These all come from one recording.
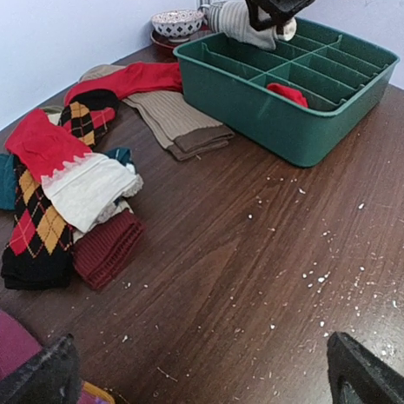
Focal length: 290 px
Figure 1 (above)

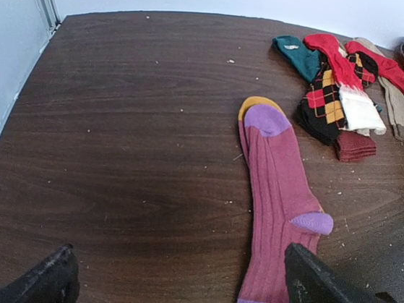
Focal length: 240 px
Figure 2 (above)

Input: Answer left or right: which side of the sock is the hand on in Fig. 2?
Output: left
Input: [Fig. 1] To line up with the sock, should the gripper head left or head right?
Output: left
